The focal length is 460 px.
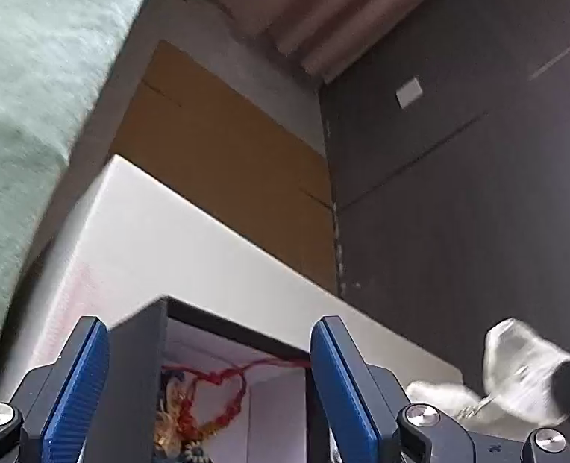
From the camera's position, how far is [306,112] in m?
1.599

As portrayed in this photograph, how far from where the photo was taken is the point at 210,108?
1.178m

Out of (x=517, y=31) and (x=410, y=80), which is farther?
(x=410, y=80)

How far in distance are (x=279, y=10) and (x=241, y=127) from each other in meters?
0.510

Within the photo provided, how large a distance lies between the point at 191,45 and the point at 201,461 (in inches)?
50.81

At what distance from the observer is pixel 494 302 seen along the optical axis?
847 millimetres

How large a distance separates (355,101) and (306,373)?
1.427 metres

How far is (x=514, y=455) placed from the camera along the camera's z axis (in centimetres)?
7.6

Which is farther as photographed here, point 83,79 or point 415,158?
point 415,158

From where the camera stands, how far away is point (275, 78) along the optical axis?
1.558 m

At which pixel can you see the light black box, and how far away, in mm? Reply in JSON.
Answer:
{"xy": [204, 435], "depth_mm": 222}

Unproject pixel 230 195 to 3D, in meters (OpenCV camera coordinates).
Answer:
(-0.126, -0.083, 1.068)

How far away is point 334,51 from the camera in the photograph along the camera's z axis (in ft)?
5.148

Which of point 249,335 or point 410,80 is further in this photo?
point 410,80

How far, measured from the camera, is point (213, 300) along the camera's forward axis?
0.279 meters

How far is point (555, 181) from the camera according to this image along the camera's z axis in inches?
33.34

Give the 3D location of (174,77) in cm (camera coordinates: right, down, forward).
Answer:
(-28.2, -40.7, 113.7)

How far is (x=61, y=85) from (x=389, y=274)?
943 mm
